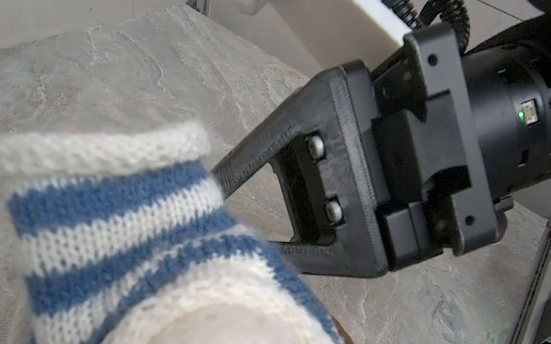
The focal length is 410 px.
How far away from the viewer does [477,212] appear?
13.9 centimetres

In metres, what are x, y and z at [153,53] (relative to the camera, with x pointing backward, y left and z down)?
(-0.679, 0.194, -0.165)

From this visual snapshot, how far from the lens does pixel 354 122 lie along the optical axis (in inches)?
5.89

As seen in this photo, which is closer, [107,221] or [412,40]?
[107,221]

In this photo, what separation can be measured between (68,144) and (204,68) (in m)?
0.616

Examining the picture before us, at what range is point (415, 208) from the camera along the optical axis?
0.147 metres

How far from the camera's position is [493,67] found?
0.174 meters

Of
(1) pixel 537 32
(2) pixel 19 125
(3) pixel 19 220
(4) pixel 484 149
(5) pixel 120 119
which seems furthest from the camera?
(5) pixel 120 119

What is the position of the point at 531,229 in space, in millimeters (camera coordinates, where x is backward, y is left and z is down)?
(-593, -347, 80)

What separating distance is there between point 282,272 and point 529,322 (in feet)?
1.518

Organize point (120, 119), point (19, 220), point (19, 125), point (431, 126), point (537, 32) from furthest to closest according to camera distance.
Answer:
1. point (120, 119)
2. point (19, 125)
3. point (537, 32)
4. point (431, 126)
5. point (19, 220)

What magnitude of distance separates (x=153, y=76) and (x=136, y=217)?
575 millimetres

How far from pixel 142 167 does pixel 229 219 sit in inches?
1.02

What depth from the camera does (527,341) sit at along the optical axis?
1.393ft

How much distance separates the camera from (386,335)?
0.388 meters

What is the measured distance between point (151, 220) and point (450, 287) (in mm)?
448

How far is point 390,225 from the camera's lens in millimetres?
145

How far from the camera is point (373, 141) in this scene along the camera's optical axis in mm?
152

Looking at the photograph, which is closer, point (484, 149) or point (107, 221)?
point (107, 221)

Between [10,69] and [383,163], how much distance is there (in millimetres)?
569

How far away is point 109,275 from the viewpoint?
3.38 inches

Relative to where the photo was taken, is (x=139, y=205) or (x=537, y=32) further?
(x=537, y=32)

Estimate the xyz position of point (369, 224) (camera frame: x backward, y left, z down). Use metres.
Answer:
(-0.147, -0.032, 0.018)
